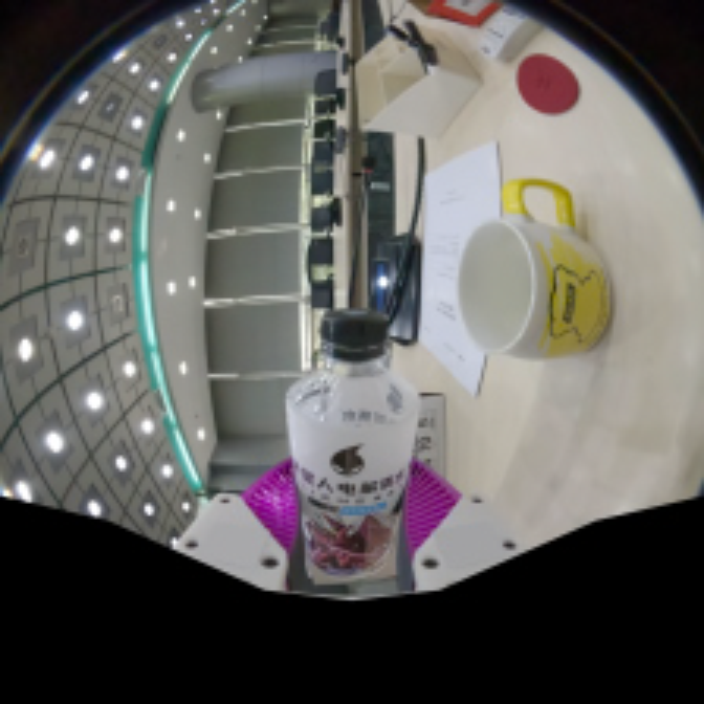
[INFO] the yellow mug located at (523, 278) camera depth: 14 centimetres.
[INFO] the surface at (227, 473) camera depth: 422 centimetres.
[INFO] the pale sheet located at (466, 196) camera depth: 27 centimetres.
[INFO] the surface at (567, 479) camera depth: 14 centimetres.
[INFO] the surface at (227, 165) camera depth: 431 centimetres.
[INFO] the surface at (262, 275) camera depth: 483 centimetres.
